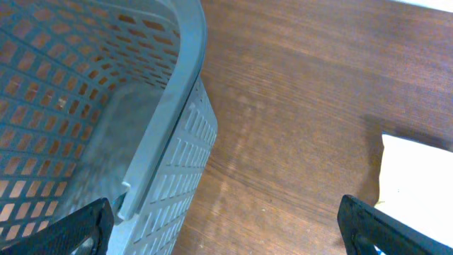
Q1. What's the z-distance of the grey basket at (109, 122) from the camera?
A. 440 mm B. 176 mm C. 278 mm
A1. A

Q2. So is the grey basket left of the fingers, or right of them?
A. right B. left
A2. B

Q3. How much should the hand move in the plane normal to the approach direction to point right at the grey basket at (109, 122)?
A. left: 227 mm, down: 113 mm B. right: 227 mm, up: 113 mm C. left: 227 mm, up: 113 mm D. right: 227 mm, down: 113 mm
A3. A

